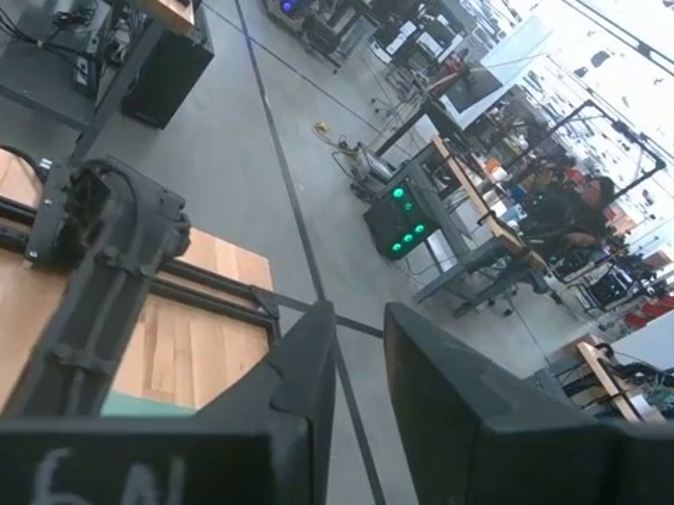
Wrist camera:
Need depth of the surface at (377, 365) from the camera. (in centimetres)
I'd say 290.4 cm.

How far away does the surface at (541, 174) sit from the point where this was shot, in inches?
Its depth is about 162.7 in.

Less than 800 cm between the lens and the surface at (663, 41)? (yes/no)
yes

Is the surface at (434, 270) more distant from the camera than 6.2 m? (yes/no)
no

